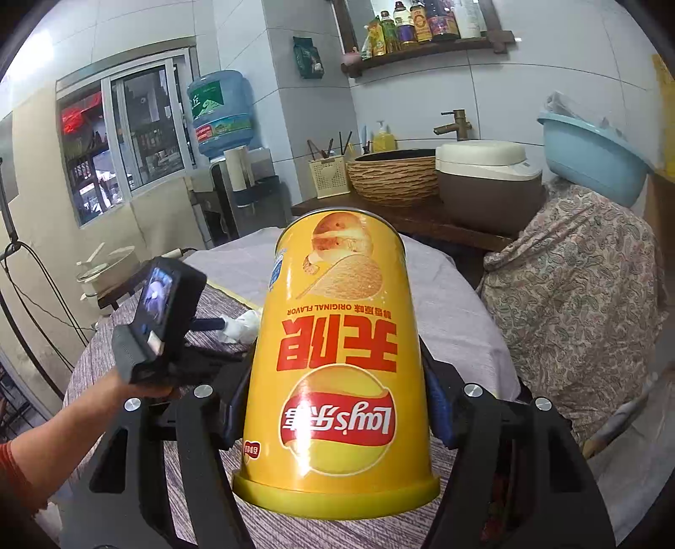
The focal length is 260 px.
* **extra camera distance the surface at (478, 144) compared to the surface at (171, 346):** 253 millimeters
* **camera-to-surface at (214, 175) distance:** 878 millimeters
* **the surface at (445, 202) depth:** 548 millimeters
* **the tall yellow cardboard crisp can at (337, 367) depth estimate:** 69 millimeters
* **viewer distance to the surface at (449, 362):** 248 millimeters
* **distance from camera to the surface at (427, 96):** 807 millimeters
